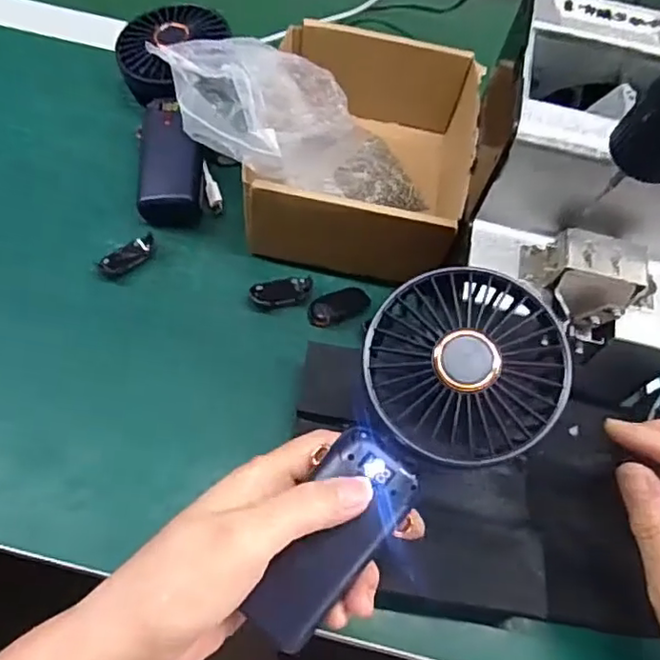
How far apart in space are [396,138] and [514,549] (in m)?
0.337

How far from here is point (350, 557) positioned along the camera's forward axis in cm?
25.1

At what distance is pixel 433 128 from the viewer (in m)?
0.513

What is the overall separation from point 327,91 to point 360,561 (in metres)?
0.293

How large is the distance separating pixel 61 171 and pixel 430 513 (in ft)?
1.174

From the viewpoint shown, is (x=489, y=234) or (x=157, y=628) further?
(x=489, y=234)

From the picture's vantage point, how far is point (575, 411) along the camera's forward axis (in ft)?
1.270

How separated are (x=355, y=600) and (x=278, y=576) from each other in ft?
0.124

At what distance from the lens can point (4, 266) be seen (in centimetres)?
40.4

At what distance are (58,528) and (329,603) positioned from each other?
166 millimetres

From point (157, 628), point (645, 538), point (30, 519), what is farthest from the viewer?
point (30, 519)

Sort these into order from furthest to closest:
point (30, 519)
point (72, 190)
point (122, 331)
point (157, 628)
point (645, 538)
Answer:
point (72, 190), point (122, 331), point (30, 519), point (645, 538), point (157, 628)

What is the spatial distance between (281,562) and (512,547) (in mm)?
144

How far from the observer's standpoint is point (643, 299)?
347 millimetres

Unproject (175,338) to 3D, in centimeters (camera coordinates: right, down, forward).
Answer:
(-10.0, 0.6, 38.8)

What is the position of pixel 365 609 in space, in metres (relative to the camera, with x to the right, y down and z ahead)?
(0.014, 0.118, 0.252)

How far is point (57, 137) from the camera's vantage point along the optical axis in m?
0.468

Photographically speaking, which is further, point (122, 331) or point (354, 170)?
point (354, 170)

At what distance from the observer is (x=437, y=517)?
1.075ft

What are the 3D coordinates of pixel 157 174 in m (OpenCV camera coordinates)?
(-0.122, -0.108, 0.428)

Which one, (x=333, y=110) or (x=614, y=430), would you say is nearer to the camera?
(x=614, y=430)

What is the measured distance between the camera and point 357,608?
25.3cm

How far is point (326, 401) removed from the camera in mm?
345
